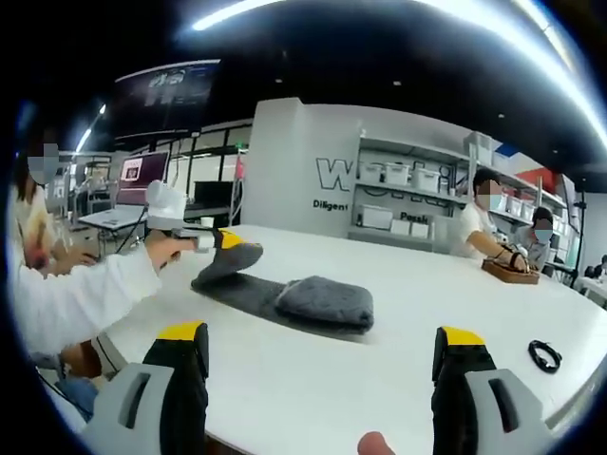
Any white counter in view? Answer in JSON.
Answer: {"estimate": true}
From the camera, how far is the surface at 426,180 in m? A rough figure will do. Answer in JSON.
Answer: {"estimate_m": 1.9}
Could you estimate how much farther the surface at 266,103 is from the camera than the surface at 444,161 in m? A rough figure will do. Answer in JSON.
Answer: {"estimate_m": 0.6}
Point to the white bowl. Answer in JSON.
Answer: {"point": null}
